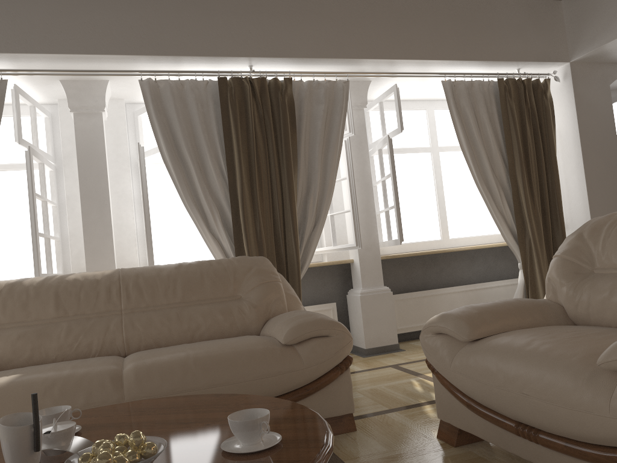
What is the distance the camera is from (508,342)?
191 cm

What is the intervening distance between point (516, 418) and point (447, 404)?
0.49 m

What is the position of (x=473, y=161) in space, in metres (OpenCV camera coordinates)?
(1.38, -0.59, 4.46)

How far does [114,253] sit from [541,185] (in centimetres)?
354

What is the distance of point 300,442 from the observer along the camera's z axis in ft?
4.24

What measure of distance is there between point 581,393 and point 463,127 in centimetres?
328

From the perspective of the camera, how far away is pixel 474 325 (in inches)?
83.1

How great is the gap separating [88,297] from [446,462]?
192cm

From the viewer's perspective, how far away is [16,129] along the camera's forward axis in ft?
11.8

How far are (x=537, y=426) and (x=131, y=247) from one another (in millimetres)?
3406

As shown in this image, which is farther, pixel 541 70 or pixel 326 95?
pixel 541 70

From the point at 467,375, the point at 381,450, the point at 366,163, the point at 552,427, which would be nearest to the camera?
the point at 552,427

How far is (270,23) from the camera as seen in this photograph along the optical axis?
385 centimetres

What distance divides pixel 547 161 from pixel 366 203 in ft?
5.30

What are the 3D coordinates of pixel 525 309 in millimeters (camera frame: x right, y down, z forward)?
(902, 324, 2220)

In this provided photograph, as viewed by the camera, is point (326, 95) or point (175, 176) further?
point (326, 95)

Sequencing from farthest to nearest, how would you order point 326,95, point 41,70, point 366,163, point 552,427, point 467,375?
point 366,163 → point 326,95 → point 41,70 → point 467,375 → point 552,427

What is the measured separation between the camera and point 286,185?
387 cm

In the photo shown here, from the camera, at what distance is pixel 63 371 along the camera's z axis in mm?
2270

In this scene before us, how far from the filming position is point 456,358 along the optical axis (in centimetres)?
210

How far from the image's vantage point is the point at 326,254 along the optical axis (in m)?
4.79

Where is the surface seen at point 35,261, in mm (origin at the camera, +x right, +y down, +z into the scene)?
(-1825, 204, 3576)
